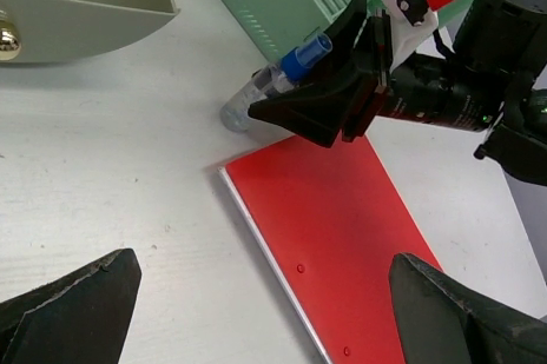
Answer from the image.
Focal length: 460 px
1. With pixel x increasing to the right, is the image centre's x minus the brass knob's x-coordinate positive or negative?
positive
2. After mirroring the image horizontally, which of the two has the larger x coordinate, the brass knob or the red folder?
the brass knob
